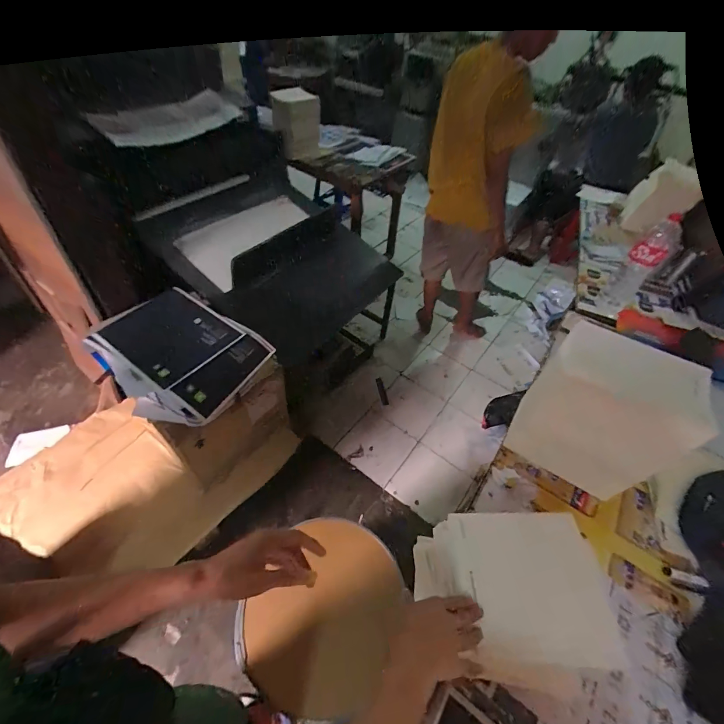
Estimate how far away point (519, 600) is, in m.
0.56
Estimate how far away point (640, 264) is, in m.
1.10
